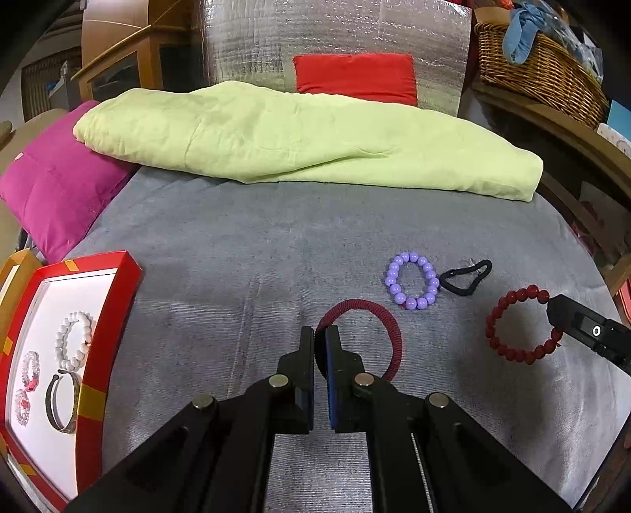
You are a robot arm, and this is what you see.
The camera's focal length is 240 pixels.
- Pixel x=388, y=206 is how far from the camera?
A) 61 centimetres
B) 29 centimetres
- B
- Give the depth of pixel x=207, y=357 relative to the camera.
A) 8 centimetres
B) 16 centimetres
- B
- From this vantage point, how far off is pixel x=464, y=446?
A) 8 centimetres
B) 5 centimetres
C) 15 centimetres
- B
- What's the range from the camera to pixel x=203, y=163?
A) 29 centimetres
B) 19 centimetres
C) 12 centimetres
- A
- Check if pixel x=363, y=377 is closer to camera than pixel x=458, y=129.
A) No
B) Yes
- B
